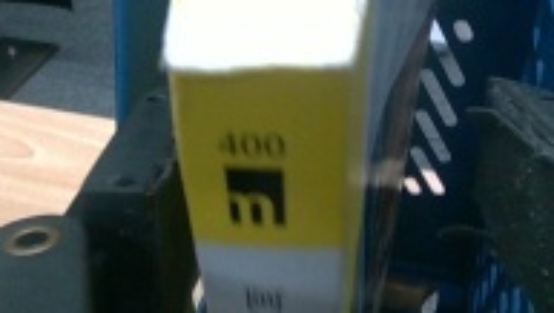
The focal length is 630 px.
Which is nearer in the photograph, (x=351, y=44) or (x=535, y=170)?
(x=351, y=44)

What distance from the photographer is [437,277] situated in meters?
0.292

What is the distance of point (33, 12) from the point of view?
1802mm

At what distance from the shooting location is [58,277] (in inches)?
2.46

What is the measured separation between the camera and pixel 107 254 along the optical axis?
7.4 centimetres

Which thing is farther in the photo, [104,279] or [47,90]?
[47,90]

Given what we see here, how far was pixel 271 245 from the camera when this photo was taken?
0.194 feet

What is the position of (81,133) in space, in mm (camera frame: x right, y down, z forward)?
(-121, -15, 390)

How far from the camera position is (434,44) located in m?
0.217

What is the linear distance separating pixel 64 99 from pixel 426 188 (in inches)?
54.04

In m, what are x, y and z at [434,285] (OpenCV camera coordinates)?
(0.072, 0.058, 0.291)

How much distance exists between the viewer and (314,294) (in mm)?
64

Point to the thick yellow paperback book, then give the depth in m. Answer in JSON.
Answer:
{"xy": [288, 104], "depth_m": 0.047}

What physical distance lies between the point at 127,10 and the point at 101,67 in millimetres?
1550

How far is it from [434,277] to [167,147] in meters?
0.236

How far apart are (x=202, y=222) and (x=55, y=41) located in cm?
176.6

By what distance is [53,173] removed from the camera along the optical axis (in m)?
0.366

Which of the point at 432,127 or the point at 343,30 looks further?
the point at 432,127
